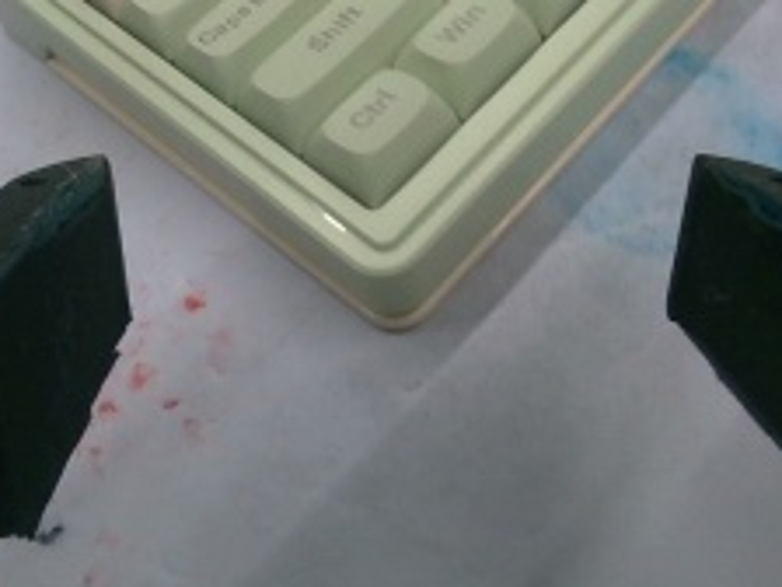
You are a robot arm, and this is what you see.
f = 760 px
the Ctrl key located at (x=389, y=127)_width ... 2 cm
